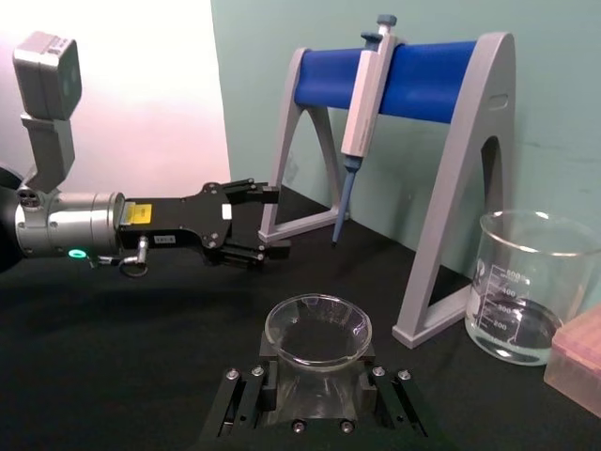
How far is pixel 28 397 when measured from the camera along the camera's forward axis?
0.310 meters

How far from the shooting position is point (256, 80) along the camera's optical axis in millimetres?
813

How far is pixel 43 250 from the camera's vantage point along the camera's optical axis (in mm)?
304

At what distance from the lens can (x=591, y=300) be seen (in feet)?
1.161

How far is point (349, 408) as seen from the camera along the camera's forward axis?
15.1 cm

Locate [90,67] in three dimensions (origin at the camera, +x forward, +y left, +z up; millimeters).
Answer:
(839, 475, 363)

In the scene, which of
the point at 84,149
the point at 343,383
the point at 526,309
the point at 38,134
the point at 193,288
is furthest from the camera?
the point at 84,149

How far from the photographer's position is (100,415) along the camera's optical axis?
0.291m

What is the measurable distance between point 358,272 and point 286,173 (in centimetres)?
38.2

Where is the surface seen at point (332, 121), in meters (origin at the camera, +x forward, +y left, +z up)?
(0.618, -0.058, 0.174)

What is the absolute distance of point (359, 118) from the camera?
0.370 m

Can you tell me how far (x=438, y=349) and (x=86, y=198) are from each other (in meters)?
0.345

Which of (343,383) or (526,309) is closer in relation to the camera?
(343,383)

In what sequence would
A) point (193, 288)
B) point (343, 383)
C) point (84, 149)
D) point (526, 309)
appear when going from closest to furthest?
point (343, 383) < point (526, 309) < point (193, 288) < point (84, 149)

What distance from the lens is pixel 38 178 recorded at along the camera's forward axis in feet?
0.892

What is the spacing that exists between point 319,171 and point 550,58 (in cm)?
42.0

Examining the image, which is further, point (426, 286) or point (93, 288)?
point (93, 288)

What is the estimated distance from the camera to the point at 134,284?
0.468 meters

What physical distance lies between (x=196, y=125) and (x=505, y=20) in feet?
2.625

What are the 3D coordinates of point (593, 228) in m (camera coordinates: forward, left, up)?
(0.338, -0.272, -0.003)

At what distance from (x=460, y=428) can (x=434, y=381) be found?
0.151ft

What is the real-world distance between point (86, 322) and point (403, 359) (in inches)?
13.16

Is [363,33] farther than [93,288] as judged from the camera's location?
No
